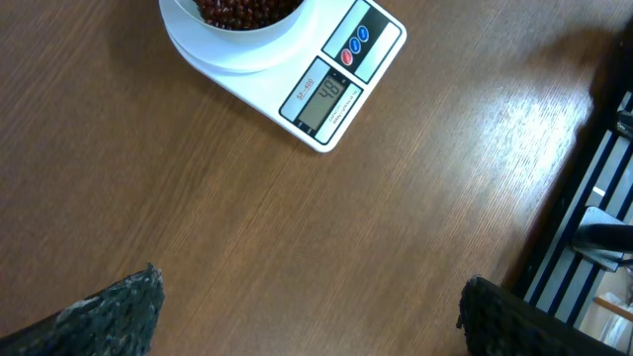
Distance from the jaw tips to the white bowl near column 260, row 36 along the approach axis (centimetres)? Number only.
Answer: 20.3
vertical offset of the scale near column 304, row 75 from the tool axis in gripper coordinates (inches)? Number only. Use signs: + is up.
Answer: +1.0
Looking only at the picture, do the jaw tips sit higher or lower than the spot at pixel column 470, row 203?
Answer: lower
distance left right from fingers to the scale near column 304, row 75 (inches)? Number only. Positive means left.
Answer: +0.5
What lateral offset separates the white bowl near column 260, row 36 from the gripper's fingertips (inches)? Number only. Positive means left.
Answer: +1.7
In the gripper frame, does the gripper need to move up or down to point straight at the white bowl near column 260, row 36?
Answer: up
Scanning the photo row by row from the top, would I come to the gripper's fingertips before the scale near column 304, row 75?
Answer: no
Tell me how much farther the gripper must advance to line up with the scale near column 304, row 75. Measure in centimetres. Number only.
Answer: 24.5
